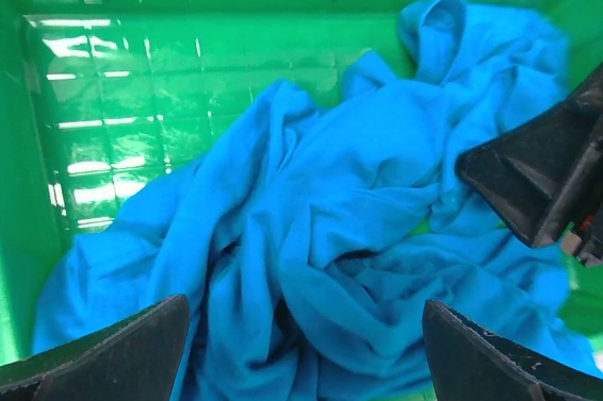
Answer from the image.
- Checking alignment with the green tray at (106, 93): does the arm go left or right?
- left
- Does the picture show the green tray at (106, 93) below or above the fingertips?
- above
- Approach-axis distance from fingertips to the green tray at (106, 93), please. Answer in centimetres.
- 12.9 centimetres
